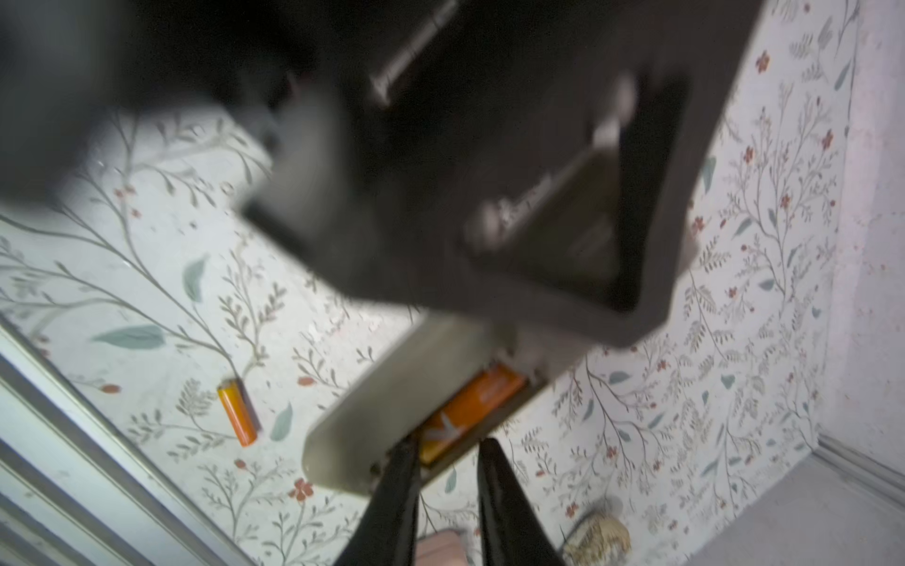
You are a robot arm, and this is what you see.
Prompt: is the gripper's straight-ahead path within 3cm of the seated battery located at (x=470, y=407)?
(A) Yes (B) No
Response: (A) Yes

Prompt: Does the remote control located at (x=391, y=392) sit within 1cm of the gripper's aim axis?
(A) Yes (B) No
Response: (B) No

